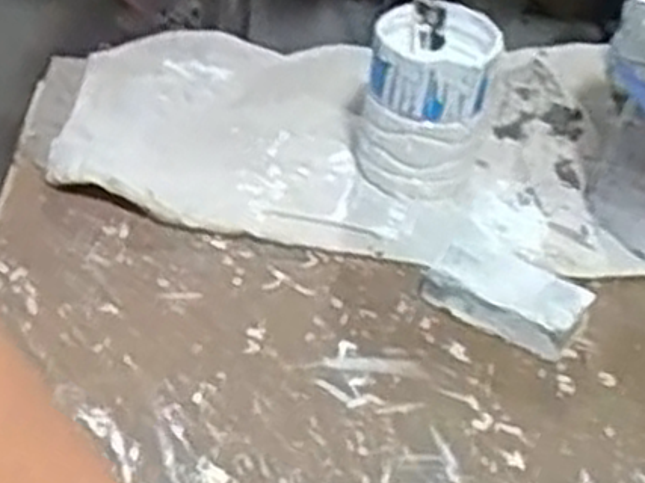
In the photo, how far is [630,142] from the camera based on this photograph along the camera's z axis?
2.070ft

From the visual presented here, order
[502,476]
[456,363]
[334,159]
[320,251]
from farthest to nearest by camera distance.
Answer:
1. [334,159]
2. [320,251]
3. [456,363]
4. [502,476]

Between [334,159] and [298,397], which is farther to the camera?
[334,159]

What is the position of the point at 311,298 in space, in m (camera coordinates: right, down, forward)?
(-0.005, 0.027, 0.545)

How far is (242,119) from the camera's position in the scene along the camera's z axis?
0.66 metres

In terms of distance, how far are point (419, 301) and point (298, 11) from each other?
1.14m

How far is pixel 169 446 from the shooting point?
0.46 meters

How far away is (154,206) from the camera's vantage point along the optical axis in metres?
0.57

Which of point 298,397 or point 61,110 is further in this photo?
point 61,110

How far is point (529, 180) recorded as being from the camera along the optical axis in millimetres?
630

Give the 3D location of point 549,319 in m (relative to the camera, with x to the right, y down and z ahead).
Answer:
(0.104, 0.036, 0.519)

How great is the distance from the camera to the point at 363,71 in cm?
68.2

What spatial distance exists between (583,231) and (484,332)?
0.349 feet

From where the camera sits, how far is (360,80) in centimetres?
68.4

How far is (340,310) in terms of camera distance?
0.54 metres

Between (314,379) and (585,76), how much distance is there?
0.973ft

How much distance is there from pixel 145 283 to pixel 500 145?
24.0 centimetres

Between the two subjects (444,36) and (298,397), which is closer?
(298,397)

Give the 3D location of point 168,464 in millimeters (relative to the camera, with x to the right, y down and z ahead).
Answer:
(-62, 89, 457)

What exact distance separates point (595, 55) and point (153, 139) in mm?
278

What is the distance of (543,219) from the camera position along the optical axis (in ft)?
2.00

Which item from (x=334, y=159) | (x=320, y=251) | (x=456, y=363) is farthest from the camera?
(x=334, y=159)
